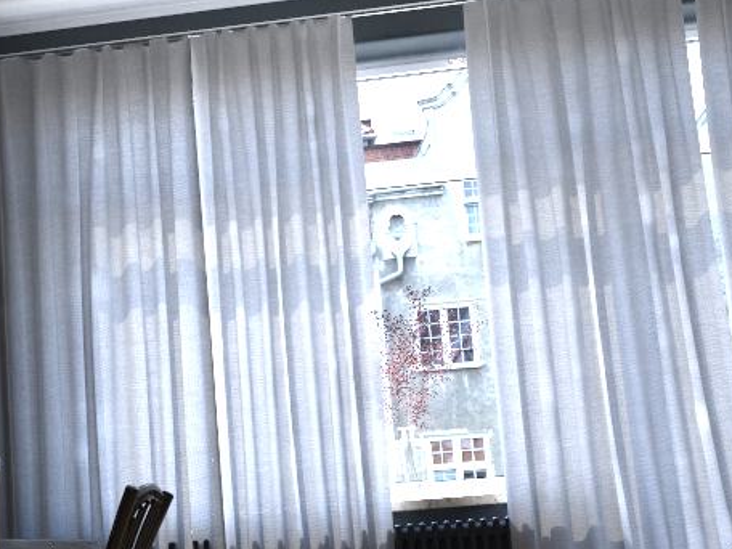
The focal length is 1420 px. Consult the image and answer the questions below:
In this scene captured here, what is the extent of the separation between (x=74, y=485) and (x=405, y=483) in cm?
129

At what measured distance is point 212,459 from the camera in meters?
5.46

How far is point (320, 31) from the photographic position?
576 cm

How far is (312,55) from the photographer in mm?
5700

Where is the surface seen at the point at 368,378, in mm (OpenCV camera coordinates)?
(8, 397, 5451)

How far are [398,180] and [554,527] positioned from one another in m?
1.60

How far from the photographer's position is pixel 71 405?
18.3 ft

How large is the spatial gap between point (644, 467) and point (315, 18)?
2182 millimetres

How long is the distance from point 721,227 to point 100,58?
2575mm

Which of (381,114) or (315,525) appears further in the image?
(381,114)

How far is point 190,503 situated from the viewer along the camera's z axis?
216 inches

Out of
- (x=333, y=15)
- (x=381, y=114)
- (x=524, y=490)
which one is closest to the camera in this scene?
(x=524, y=490)

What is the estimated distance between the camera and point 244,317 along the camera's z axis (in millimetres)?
5567

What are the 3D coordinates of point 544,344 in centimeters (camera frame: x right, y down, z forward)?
(68, 27, 544)

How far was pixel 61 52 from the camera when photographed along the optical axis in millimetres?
5840

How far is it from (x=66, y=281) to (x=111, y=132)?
0.63 m

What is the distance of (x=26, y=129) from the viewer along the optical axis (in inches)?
228

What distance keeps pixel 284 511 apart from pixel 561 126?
5.96ft

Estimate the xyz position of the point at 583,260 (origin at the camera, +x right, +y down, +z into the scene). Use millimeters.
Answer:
(819, -50, 5438)

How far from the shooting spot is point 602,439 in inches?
209

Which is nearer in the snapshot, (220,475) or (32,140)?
(220,475)

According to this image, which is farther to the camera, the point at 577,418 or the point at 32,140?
the point at 32,140

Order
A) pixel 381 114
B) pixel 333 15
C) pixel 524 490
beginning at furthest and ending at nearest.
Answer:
pixel 381 114, pixel 333 15, pixel 524 490
